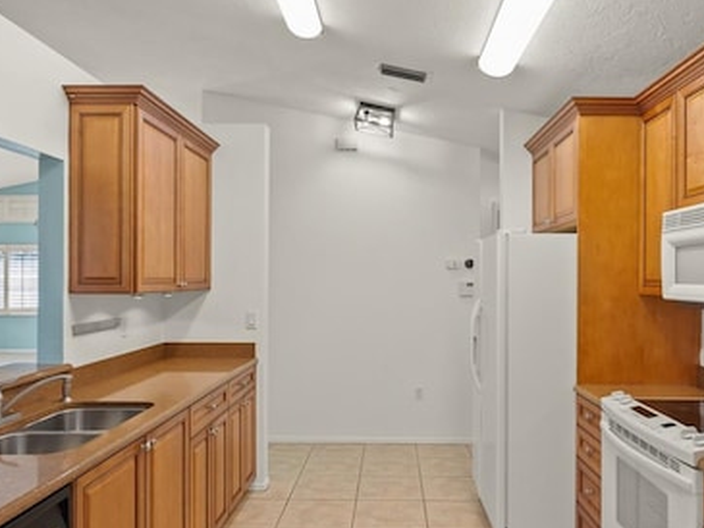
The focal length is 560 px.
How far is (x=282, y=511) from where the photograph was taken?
11.8 ft

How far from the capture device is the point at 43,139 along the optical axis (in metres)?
2.72

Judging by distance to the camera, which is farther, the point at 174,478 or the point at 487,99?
the point at 487,99

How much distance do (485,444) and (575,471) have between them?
1.88 ft

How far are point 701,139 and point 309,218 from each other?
3.41 meters

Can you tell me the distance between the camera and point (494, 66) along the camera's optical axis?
9.88ft

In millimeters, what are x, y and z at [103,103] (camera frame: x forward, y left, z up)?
(2928, 1258, 821)

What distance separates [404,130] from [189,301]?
2410mm

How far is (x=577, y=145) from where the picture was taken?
9.47 ft

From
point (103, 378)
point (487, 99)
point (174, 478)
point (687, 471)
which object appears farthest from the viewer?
point (487, 99)

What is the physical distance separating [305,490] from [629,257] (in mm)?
2672

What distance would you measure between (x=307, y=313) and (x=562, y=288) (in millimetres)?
2696

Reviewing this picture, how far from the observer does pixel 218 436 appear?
10.2 ft

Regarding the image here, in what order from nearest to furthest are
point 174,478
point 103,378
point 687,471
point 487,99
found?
point 687,471
point 174,478
point 103,378
point 487,99

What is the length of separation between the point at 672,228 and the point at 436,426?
10.7ft

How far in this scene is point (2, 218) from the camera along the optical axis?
827 cm

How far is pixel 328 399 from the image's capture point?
5.09m

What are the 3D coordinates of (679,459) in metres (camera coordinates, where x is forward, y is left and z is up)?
(1.78, -1.10, -0.65)

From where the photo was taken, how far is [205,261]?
3926mm

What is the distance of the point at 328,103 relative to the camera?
4.66 meters

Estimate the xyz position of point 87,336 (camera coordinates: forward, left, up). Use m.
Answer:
(3.10, 1.41, -0.39)

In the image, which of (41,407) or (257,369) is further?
(257,369)

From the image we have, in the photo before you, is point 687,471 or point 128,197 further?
point 128,197
